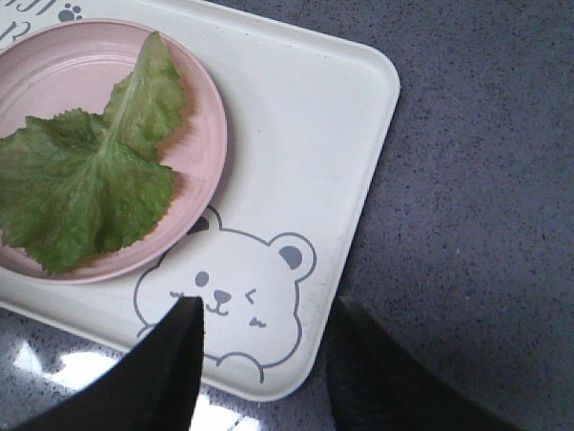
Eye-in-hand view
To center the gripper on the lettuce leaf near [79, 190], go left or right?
left
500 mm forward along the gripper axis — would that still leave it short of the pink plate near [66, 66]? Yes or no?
No
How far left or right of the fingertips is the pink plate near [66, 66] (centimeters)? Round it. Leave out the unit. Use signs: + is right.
-15
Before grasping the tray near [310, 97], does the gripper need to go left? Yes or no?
No
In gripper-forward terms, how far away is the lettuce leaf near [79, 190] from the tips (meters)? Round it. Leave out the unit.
0.20
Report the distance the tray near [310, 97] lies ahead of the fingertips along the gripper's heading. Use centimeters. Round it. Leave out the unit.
26
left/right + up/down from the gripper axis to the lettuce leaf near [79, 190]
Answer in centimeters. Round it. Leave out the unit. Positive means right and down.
[-12, 3]
